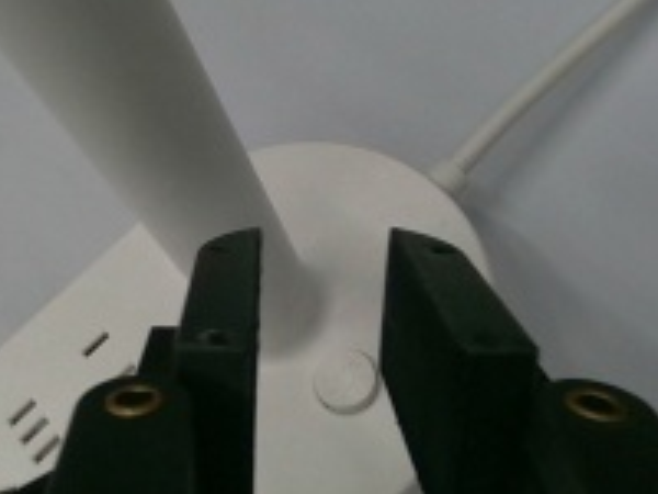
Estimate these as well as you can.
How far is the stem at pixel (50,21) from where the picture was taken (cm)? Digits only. 8.1
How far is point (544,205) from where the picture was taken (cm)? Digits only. 20.3
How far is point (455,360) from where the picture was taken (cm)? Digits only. 7.5
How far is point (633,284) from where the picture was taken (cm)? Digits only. 18.7
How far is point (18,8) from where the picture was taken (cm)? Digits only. 7.9
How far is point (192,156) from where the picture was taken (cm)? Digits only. 10.6
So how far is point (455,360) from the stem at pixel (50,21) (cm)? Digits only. 6.0
